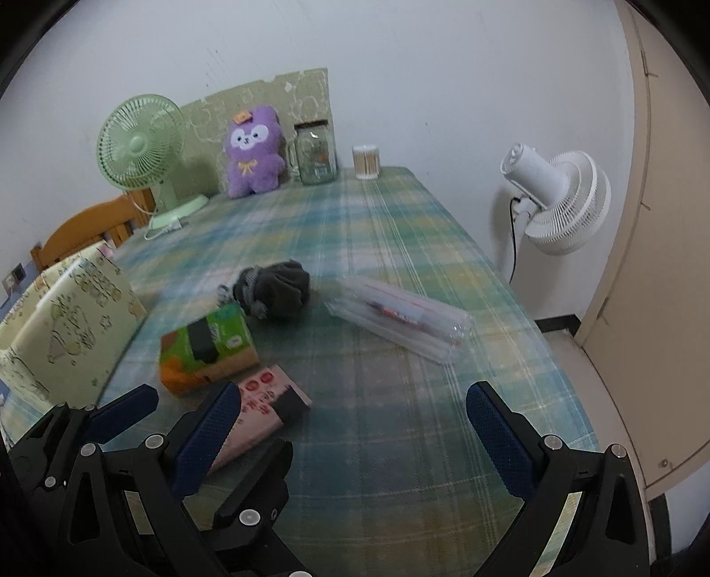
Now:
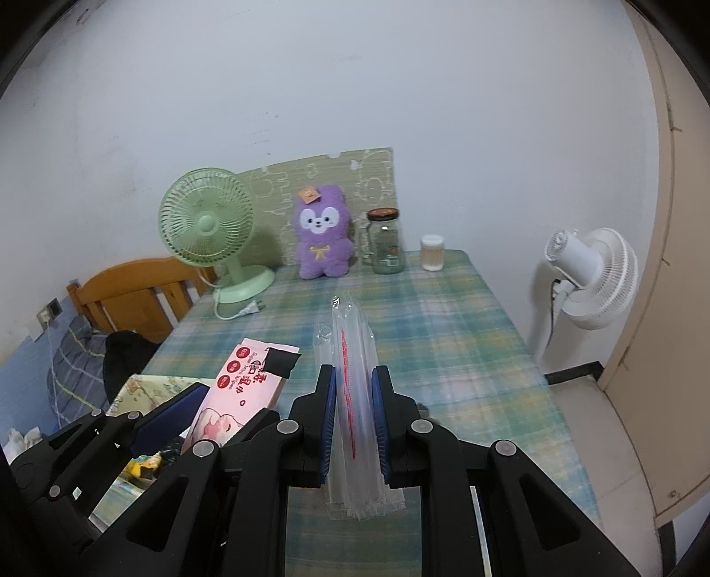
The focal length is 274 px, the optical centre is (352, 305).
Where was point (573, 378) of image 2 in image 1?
[548, 331]
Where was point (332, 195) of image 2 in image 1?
[264, 115]
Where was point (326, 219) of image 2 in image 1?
[255, 135]
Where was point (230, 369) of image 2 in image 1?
moved
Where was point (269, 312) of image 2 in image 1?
[190, 226]
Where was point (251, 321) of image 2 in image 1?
[172, 236]
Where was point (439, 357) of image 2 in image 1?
[344, 237]
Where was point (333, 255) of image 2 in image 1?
[260, 169]
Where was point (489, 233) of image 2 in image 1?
[436, 152]
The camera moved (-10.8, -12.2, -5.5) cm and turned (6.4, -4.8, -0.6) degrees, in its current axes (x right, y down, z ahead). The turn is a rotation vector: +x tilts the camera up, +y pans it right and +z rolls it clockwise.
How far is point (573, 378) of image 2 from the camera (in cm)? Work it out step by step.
Match in image 1: (548, 331)
Lens distortion: too large to triangulate
Depth ~ 99.9 cm
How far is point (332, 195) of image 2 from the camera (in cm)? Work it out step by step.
Match in image 1: (264, 115)
Lens distortion: too large to triangulate
Depth ~ 61.2 cm
